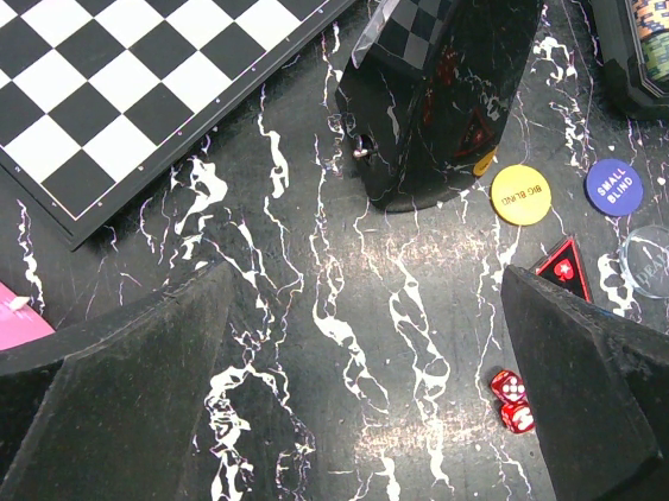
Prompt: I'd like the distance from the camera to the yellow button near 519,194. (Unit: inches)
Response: 14in

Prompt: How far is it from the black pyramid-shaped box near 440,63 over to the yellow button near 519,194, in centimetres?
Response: 18cm

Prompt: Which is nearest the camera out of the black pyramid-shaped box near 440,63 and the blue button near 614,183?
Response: the black pyramid-shaped box

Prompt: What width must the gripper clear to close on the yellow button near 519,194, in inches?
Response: 2in

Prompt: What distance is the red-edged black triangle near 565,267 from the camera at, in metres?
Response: 0.35m

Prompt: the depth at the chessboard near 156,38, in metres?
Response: 0.34m

